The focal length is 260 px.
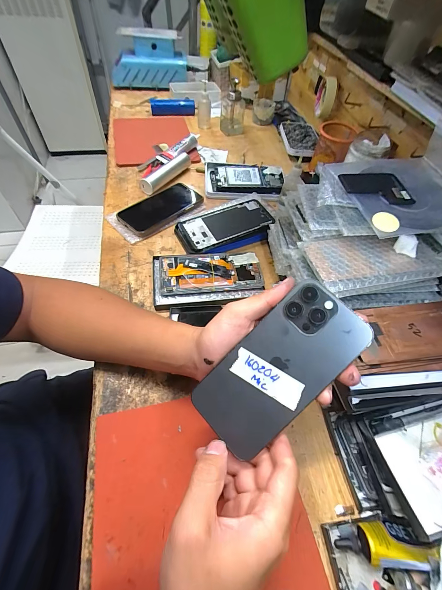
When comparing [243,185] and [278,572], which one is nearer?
[278,572]

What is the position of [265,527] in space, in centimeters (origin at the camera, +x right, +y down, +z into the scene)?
(3.0, 15.5, 17.7)

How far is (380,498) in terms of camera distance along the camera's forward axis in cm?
27.0

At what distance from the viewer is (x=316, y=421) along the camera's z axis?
12.89 inches

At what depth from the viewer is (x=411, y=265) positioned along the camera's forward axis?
1.054ft

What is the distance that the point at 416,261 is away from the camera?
325 millimetres

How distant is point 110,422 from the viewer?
30.2 cm

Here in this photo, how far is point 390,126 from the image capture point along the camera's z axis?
1.645 feet

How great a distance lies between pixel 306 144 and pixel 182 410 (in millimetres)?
693

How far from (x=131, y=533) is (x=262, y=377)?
192mm

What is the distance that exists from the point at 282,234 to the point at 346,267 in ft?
0.406

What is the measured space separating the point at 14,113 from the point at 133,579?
1897 millimetres

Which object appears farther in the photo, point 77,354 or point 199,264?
point 199,264

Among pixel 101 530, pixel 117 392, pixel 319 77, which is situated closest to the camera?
pixel 101 530

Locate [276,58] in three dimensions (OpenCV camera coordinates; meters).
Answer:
(0.073, -0.310, 0.348)

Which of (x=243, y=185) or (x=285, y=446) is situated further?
(x=243, y=185)

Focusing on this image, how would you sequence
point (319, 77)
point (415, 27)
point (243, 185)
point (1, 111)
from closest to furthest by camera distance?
point (415, 27)
point (243, 185)
point (319, 77)
point (1, 111)

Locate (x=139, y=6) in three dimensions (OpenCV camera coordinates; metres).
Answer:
(-0.494, -1.745, 1.606)

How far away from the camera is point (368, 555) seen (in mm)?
239

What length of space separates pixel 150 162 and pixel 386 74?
46.7 centimetres

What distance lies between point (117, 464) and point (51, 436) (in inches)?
7.58

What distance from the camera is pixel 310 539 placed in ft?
0.845

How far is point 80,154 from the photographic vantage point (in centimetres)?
163.8
